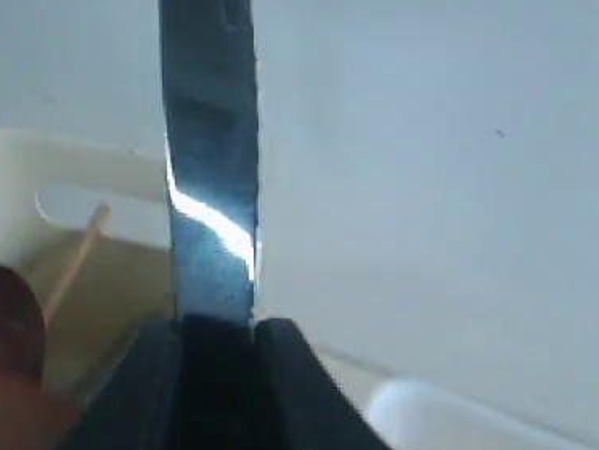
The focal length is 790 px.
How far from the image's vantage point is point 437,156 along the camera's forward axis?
35.9cm

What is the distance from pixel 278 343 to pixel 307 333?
35.5cm

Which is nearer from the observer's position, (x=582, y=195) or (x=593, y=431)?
(x=582, y=195)

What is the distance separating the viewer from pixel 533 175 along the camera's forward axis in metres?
0.349

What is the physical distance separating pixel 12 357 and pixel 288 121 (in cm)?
16.4

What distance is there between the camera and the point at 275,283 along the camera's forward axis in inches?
17.56

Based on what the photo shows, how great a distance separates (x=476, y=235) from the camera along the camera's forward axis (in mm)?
378

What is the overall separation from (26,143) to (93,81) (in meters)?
0.057

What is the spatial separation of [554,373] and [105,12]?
0.925 ft

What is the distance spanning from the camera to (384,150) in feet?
1.205

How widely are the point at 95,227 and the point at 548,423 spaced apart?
0.824 feet

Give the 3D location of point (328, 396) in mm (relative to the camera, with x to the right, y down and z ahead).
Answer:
(3, 20, 96)

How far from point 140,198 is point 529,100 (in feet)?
0.574

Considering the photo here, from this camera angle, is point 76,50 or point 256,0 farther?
point 76,50

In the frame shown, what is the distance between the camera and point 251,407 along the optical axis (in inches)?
4.21

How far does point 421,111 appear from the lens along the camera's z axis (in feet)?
1.141

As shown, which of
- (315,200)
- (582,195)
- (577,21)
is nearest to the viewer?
(577,21)

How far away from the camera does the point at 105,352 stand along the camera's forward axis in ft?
1.397

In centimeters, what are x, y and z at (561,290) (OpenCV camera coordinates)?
(11.7, 2.9, 38.1)

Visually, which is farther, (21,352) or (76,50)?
(76,50)

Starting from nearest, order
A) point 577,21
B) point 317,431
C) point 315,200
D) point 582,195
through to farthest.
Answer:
point 317,431 < point 577,21 < point 582,195 < point 315,200

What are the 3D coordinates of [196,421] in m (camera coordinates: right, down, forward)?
(-0.014, 0.026, 0.106)

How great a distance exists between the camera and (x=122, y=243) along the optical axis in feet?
1.276
